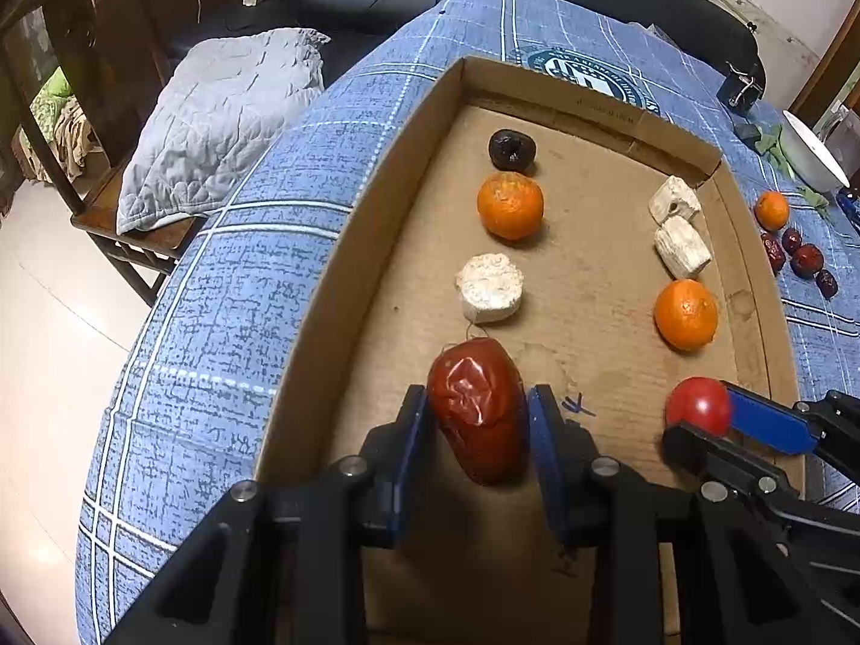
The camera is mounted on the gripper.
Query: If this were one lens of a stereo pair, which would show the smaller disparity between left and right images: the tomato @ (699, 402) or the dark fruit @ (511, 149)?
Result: The dark fruit.
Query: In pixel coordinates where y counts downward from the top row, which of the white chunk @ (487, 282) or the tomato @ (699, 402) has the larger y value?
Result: The tomato.
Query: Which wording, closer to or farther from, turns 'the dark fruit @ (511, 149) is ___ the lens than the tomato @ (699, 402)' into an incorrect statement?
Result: Closer to.
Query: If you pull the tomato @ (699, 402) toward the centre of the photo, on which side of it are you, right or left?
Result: Left.
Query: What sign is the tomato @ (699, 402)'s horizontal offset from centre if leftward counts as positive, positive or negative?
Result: Negative.
